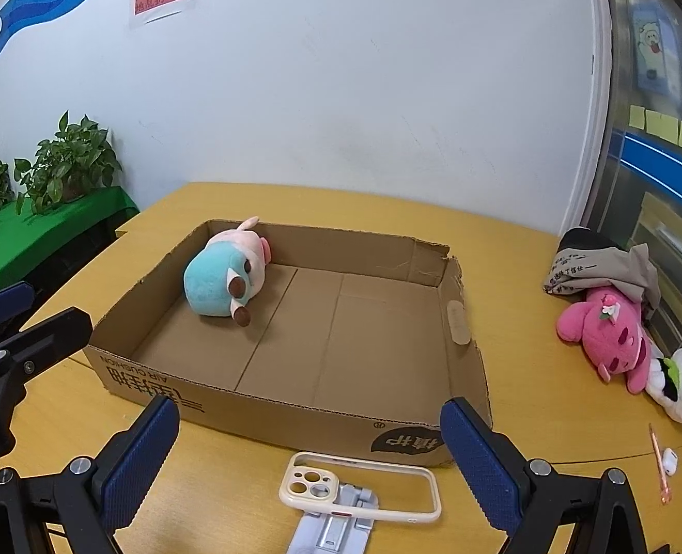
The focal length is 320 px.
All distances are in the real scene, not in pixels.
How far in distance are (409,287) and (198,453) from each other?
1.386ft

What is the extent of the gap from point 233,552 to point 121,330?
30.6cm

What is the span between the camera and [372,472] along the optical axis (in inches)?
11.19

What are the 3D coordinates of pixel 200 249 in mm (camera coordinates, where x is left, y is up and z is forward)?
(254, 53, 536)

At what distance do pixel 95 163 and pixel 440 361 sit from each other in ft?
4.06

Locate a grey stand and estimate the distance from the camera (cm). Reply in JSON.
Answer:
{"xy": [327, 543], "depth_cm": 20.0}

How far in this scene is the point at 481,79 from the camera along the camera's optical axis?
71.5 centimetres

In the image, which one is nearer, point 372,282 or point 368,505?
point 368,505

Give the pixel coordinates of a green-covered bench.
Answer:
(30, 244)

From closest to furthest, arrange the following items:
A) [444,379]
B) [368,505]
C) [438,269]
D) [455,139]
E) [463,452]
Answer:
[463,452] < [368,505] < [444,379] < [438,269] < [455,139]

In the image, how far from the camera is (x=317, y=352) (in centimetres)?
41.2

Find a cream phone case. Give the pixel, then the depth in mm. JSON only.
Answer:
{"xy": [356, 489], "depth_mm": 247}

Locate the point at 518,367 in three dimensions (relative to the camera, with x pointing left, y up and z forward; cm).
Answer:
(-27.9, -13.1, 42.1)

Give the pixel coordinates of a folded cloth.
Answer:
(599,265)

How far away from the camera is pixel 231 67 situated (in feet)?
2.57

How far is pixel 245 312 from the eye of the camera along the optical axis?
1.296ft

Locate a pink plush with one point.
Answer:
(609, 332)

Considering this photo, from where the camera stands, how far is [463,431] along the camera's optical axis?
0.299ft

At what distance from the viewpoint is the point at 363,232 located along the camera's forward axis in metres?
0.54

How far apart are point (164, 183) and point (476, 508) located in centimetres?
127.9

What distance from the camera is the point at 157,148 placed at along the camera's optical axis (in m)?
0.95

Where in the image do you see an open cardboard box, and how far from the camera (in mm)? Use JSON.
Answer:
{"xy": [263, 414], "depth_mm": 265}

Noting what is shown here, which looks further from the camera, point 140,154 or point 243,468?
point 140,154
